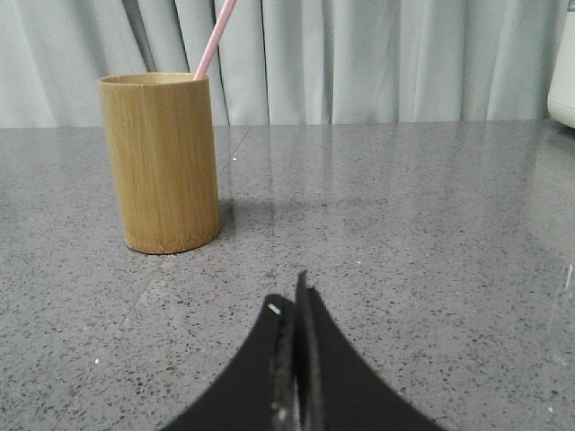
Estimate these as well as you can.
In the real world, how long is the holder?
15.1 cm
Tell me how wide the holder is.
7.6 cm
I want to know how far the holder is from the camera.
32.1 cm
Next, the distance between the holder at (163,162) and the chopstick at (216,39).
10.0 cm
